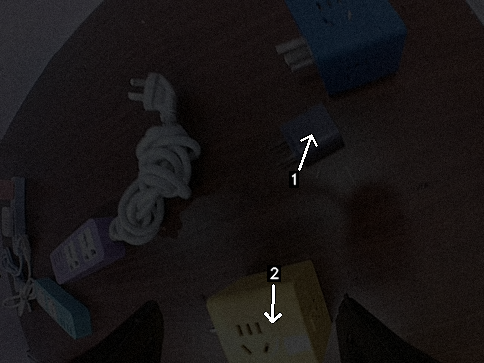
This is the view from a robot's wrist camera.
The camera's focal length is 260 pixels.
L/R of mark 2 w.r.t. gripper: Right.
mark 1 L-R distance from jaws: 4.0 cm to the right.
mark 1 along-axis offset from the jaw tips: 9.2 cm.
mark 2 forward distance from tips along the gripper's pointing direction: 2.3 cm.
